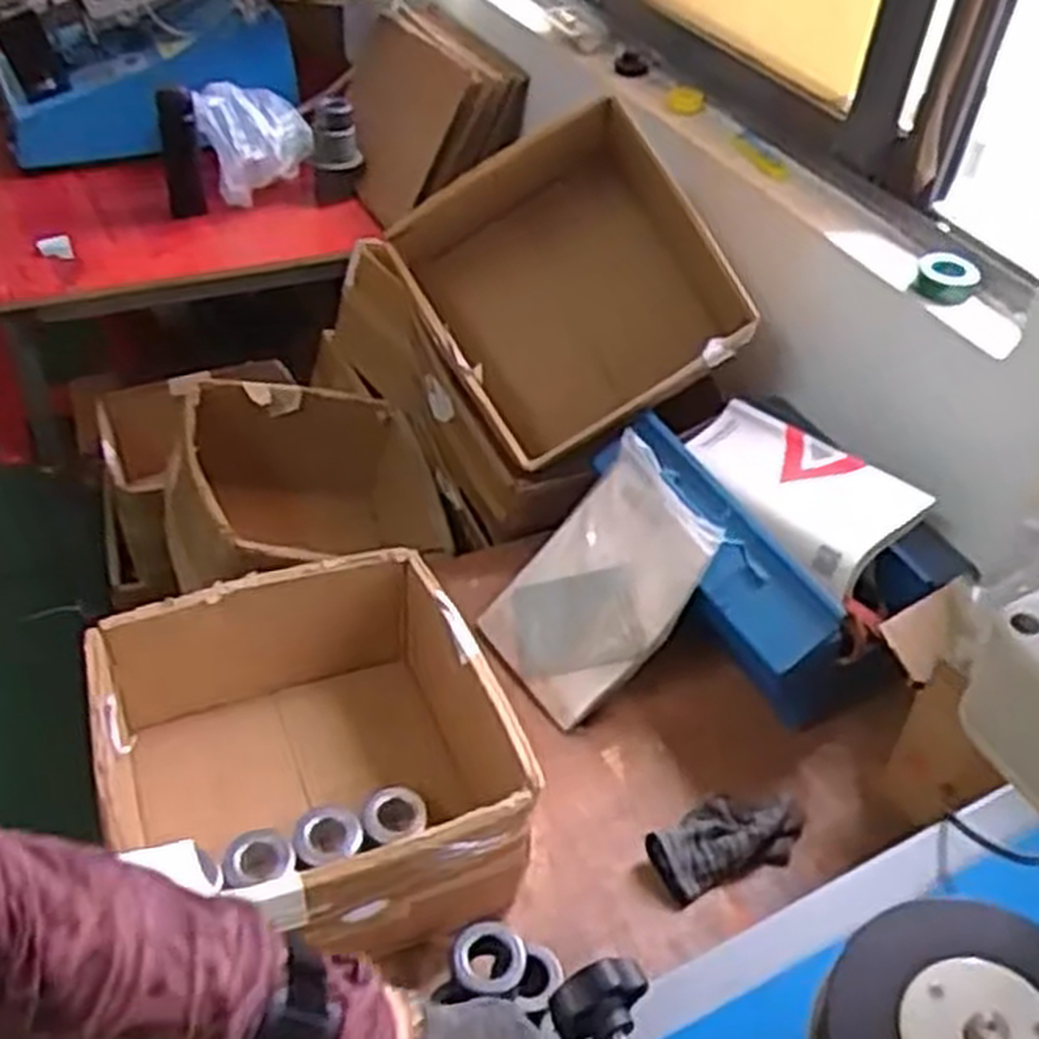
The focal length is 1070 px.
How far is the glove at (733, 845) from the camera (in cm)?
102.6
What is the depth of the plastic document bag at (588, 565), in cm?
114.2
